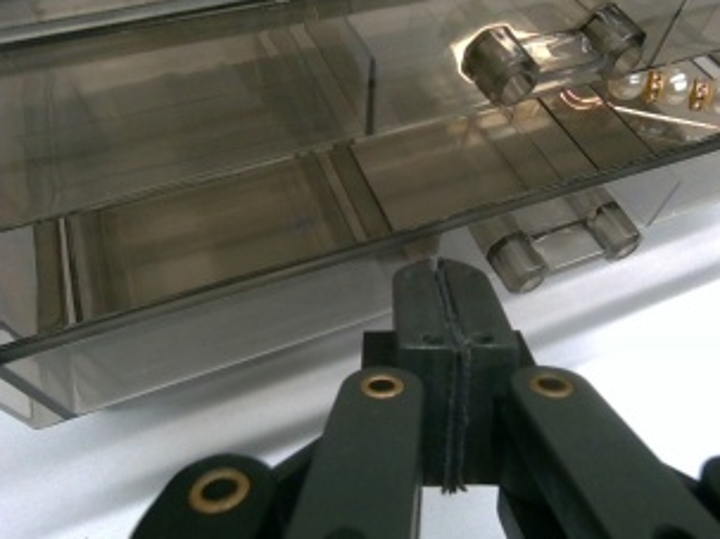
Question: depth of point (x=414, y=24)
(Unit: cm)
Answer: around 8.6 cm

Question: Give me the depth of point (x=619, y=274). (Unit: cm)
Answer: around 17.2 cm

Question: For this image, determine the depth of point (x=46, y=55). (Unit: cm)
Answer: around 6.9 cm

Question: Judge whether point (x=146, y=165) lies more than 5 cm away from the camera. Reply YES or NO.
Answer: YES

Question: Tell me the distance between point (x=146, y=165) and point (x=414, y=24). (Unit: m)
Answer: around 0.051 m

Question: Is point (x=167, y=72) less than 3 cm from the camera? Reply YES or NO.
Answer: NO

